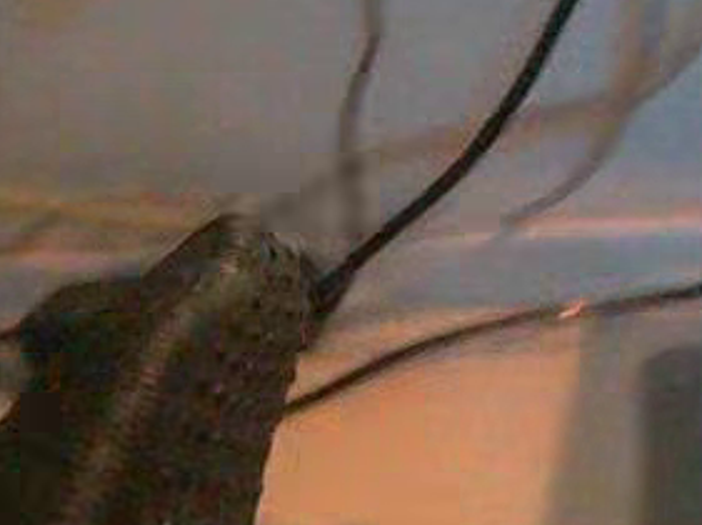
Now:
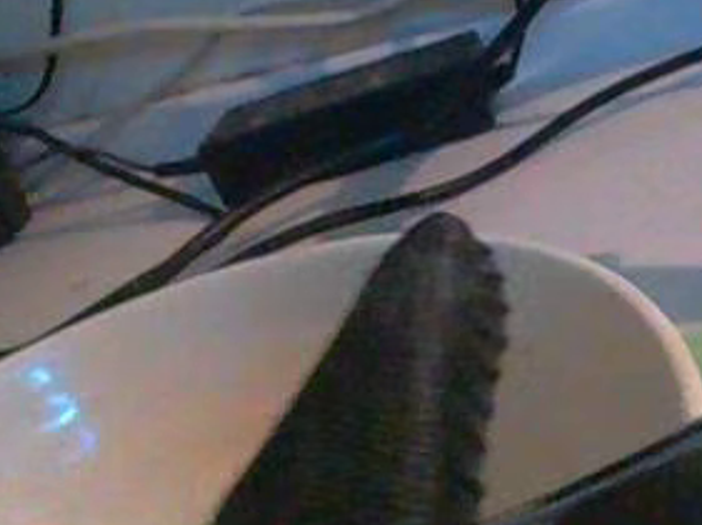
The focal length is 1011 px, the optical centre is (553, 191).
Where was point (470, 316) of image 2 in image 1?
on the gripper
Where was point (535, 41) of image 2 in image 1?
[373, 276]
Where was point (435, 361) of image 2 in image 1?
on the gripper
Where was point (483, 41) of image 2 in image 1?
[319, 263]
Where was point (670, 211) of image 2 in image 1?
[437, 490]
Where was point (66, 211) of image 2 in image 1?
out of view
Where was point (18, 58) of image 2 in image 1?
out of view
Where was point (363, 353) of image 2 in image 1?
on the gripper
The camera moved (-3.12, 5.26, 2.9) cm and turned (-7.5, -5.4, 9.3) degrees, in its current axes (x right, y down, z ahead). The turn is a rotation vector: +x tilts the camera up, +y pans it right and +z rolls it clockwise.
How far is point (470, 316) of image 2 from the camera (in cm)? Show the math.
Match in image 1: it moves with the camera, so can't triangulate
Estimated depth ≈ 8.2 cm
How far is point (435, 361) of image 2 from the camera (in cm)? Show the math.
Match in image 1: it moves with the camera, so can't triangulate
Estimated depth ≈ 7.3 cm
